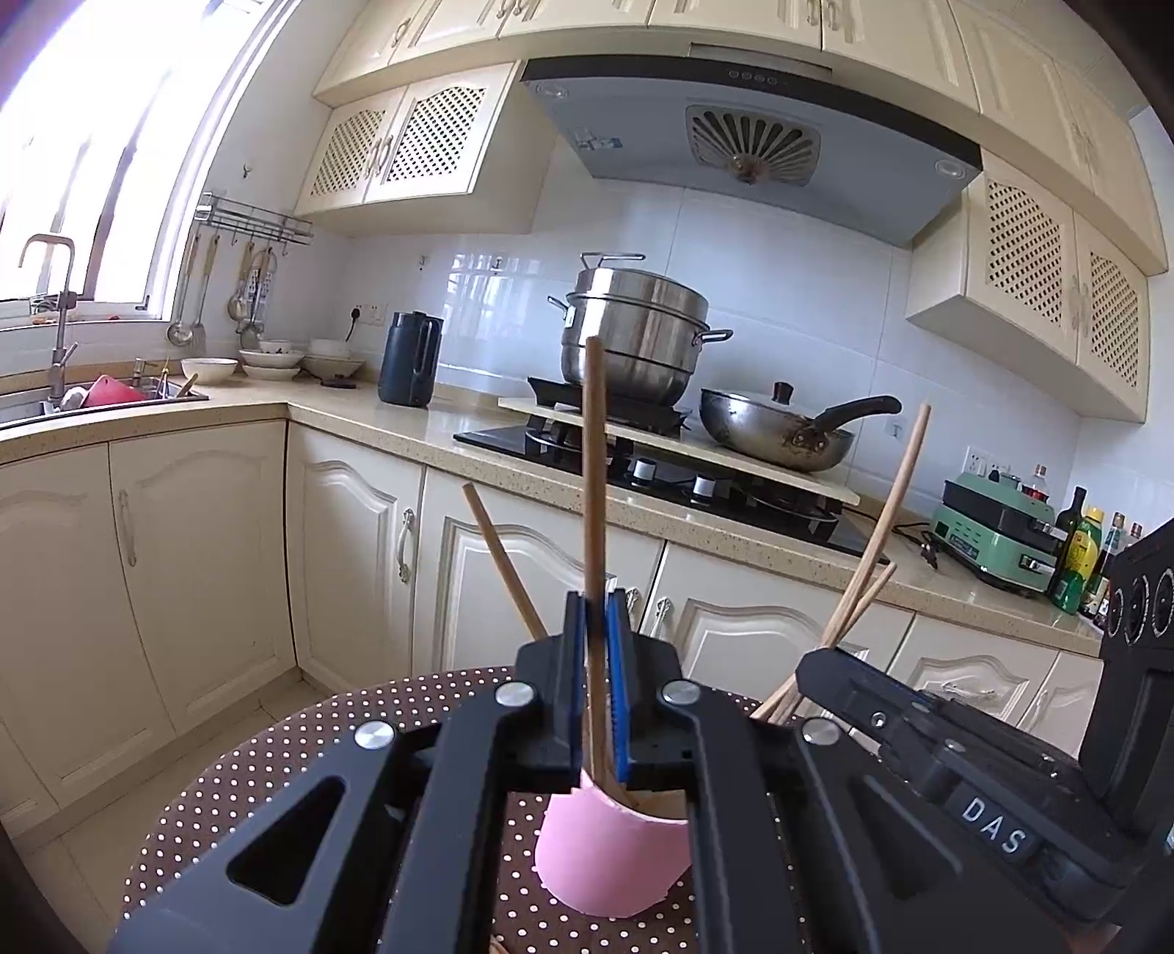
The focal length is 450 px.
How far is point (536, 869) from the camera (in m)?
0.182
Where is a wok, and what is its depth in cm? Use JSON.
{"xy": [778, 434], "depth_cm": 69.5}
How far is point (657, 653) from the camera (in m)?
0.096
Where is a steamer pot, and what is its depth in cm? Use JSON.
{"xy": [635, 331], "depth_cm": 77.6}
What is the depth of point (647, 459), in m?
0.738
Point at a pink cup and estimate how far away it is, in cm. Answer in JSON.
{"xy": [613, 859], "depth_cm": 13.8}
